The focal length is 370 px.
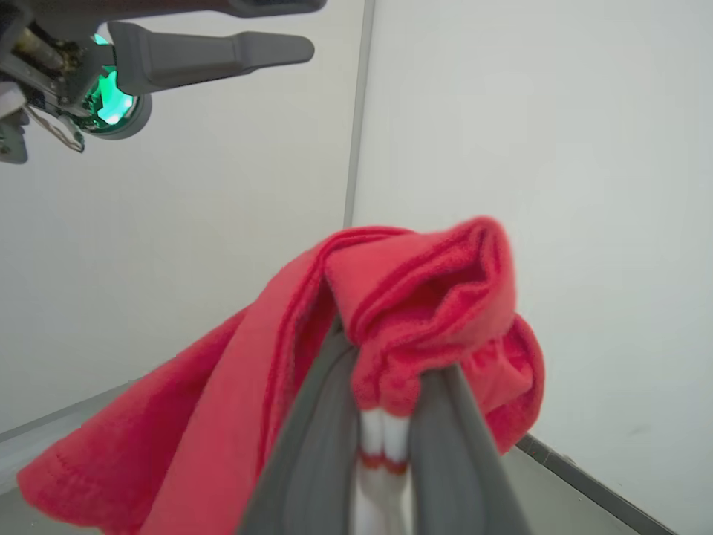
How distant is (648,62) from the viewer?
53.0cm

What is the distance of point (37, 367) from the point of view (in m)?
0.613

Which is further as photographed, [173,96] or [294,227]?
[294,227]

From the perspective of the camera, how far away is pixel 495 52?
2.301 ft

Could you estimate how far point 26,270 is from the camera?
0.568m

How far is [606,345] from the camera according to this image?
2.014 feet

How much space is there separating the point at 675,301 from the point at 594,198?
0.661ft

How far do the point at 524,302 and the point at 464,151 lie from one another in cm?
33.1

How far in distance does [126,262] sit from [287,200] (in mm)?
359

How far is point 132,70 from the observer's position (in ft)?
0.495

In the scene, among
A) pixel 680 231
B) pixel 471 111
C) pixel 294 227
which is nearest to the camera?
pixel 680 231

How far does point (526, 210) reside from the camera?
0.691m

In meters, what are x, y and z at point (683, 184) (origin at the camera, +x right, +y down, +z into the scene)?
(0.470, -0.120, 0.514)

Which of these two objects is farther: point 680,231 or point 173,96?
point 173,96

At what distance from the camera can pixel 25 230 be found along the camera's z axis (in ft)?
1.818

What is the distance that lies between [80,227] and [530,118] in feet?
2.577

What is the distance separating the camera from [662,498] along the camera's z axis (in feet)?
1.891

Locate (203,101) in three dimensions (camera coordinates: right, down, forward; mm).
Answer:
(-274, -298, 690)

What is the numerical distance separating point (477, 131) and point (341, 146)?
13.57 inches

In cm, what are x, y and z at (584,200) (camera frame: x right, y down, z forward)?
(38.4, -11.3, 61.5)

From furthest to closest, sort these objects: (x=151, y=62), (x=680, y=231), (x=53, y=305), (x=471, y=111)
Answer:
1. (x=471, y=111)
2. (x=53, y=305)
3. (x=680, y=231)
4. (x=151, y=62)

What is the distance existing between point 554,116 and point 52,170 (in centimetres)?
80.2

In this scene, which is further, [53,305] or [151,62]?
[53,305]
